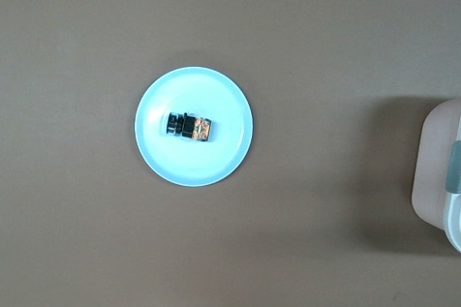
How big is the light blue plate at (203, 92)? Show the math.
True size ~ 18.7 cm
Opposite edges: (152, 168), (236, 84)
Size in the image = sqrt((236 - 152)**2 + (168 - 84)**2) = 119 px
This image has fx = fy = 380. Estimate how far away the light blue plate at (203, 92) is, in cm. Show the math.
Distance from the camera = focal length * true size / size in the image = 380 * 18.7 / 119 = 59.7 cm
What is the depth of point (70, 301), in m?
0.668
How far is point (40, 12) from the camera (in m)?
0.586
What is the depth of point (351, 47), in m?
0.584
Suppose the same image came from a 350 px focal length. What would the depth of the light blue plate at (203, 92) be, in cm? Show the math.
Distance from the camera = focal length * true size / size in the image = 350 * 18.7 / 119 = 55.0 cm
